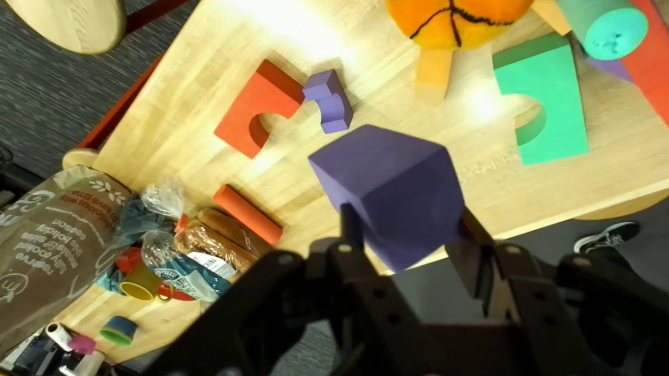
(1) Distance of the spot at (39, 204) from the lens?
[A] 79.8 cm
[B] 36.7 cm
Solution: [A]
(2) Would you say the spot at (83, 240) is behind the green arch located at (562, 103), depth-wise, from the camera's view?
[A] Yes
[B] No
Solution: [A]
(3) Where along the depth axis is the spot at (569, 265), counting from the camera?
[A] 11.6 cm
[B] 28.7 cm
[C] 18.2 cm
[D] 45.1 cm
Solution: [A]
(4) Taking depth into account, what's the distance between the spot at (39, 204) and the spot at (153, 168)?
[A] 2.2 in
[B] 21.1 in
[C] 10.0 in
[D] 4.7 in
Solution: [C]
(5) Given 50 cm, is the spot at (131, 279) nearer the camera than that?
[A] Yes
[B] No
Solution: [B]
